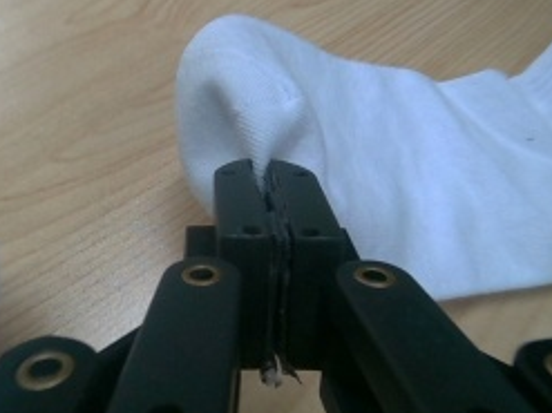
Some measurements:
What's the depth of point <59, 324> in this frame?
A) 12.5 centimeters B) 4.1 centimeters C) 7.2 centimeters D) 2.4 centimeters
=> A
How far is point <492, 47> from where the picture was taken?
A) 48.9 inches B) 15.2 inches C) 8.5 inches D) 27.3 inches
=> C
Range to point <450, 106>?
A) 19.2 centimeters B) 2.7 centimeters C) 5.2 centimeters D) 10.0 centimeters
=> A
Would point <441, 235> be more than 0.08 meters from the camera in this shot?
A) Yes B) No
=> A
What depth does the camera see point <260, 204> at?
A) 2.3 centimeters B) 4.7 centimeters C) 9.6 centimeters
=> C
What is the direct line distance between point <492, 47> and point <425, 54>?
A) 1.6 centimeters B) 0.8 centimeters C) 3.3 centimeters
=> C
